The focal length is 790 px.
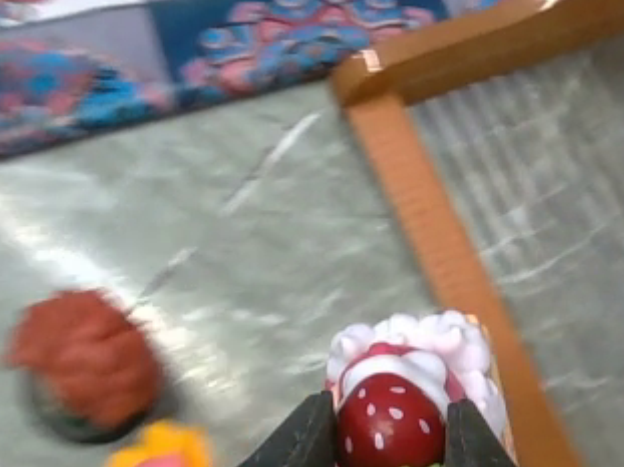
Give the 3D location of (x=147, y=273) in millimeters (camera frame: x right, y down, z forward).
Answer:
(-60, 16, 304)

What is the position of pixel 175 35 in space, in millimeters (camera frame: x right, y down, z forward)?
(-53, -79, 336)

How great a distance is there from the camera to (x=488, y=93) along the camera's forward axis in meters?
0.34

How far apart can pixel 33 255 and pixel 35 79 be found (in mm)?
70

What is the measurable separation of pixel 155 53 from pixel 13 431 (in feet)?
0.51

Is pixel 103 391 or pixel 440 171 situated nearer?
pixel 103 391

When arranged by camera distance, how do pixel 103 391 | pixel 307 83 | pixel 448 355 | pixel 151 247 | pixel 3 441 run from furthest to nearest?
pixel 307 83
pixel 151 247
pixel 3 441
pixel 103 391
pixel 448 355

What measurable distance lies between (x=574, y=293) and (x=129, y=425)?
0.18 metres

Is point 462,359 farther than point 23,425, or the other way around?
point 23,425

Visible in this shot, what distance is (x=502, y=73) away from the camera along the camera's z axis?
0.34 meters

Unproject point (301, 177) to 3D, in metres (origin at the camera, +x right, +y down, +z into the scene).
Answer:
(-0.003, -0.022, 0.321)

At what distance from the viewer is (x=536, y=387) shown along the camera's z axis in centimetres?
27.1

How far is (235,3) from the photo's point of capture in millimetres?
343

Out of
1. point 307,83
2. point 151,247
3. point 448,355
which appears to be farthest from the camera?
point 307,83

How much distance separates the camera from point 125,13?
1.114 feet

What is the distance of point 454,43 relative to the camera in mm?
297

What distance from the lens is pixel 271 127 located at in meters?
0.33

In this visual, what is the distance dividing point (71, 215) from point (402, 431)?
8.25 inches

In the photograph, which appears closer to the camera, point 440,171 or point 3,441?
point 3,441

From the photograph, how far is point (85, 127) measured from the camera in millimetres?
318

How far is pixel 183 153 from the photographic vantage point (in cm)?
32.2

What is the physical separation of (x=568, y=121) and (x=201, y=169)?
0.15 m

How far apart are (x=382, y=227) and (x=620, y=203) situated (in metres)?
0.10
